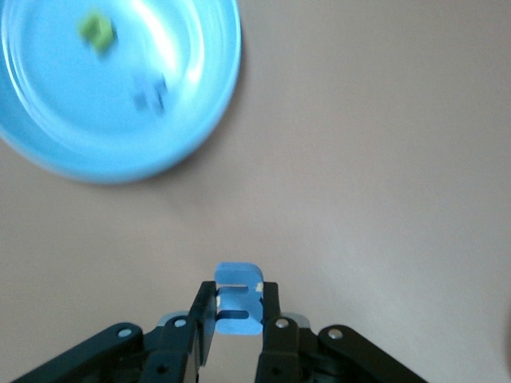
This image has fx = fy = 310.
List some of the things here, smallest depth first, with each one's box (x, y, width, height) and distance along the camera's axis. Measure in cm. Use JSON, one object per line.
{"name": "green block", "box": [78, 11, 38, 42], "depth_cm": 22.9}
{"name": "blue plate", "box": [0, 0, 241, 183], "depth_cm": 23.7}

